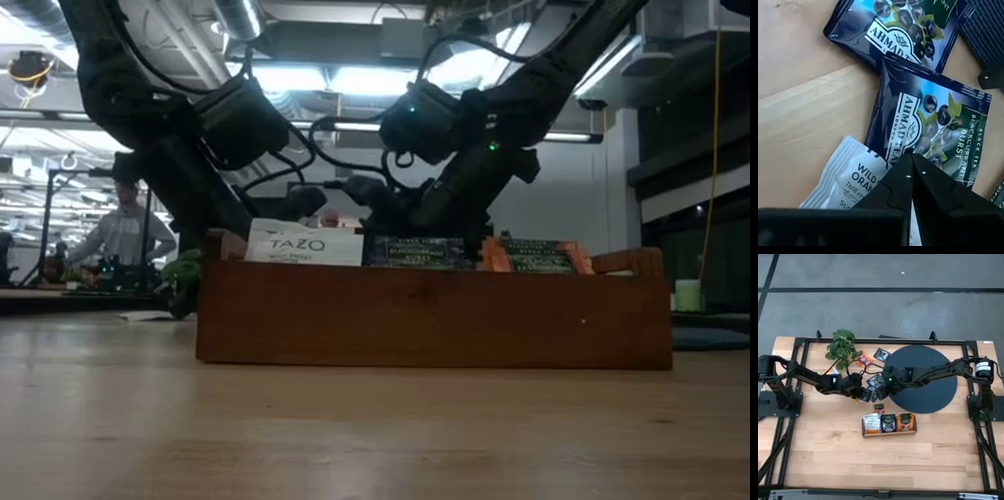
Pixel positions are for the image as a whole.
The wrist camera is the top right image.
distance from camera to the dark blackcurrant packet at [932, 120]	11.0 cm
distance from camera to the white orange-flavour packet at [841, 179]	9.0 cm
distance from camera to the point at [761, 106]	8.0 cm
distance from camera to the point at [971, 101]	12.1 cm
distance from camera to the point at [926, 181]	7.4 cm
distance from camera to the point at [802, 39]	9.0 cm
